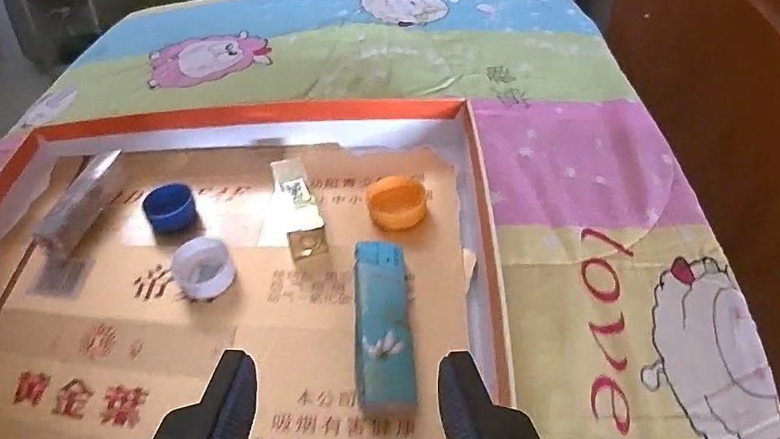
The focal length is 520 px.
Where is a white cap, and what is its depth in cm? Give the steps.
Pixel: (203, 268)
Edges: (177, 286), (229, 252)
Apparent span = √((229 − 177)² + (286 − 252)²) = 62 px
True span ≈ 3.0 cm
Distance from the camera = focal length × true span / apparent span = 520 × 3.0 / 62 = 25.2 cm
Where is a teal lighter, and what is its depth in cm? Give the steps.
Pixel: (382, 323)
Edges: (355, 330), (410, 326)
Apparent span = √((410 − 355)² + (330 − 326)²) = 55 px
True span ≈ 2.3 cm
Distance from the camera = focal length × true span / apparent span = 520 × 2.3 / 55 = 21.7 cm
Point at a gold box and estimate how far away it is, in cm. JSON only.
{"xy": [300, 218], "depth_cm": 24.6}
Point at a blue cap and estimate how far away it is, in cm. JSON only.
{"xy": [170, 205], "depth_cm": 28.1}
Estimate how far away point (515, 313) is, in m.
0.223
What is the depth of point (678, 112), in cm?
67.3
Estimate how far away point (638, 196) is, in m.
0.271
